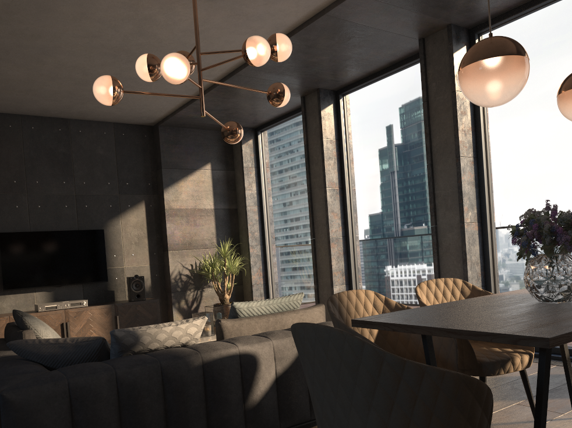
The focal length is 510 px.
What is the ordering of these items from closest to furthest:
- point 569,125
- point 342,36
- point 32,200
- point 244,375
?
point 244,375 < point 569,125 < point 342,36 < point 32,200

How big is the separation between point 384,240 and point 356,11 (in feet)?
8.26

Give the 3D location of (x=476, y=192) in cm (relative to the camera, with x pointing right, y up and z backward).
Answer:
(178, 20, -483)

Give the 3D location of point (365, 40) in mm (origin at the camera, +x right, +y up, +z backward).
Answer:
(754, 1639, -5063)

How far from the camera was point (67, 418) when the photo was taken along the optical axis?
2.10m

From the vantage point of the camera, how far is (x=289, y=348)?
9.12 ft

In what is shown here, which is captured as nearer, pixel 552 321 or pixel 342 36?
pixel 552 321

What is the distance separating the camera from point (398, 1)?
4.34 meters

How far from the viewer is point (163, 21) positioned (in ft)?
14.7

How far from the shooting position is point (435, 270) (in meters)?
4.95

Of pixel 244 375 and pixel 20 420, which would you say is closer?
pixel 20 420

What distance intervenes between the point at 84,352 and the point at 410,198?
397 cm

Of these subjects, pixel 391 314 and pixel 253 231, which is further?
pixel 253 231

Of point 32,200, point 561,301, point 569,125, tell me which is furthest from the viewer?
point 32,200

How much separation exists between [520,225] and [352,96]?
4506 millimetres

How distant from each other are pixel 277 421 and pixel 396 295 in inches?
131

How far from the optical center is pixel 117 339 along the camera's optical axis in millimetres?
2443

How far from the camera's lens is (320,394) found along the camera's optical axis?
1.47 meters

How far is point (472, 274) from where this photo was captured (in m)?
4.69

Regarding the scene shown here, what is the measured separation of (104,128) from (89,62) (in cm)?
217

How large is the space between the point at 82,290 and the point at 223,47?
12.5ft

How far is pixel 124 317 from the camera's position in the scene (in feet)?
21.7

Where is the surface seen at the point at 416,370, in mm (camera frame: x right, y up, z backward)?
(332, -398, -1280)
